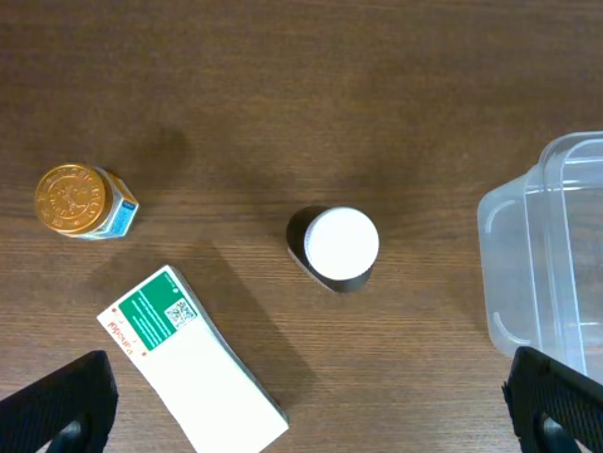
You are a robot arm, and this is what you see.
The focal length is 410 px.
[request] If this photo were printed on thin paper and held up to a light, would the gold-lidded jar look to the left or right of the white cap at (341, 233) when seen from the front?
[reply] left
[request] Which direction, left or right, would you tug the gold-lidded jar to get it farther from the middle of the image?
[reply] left
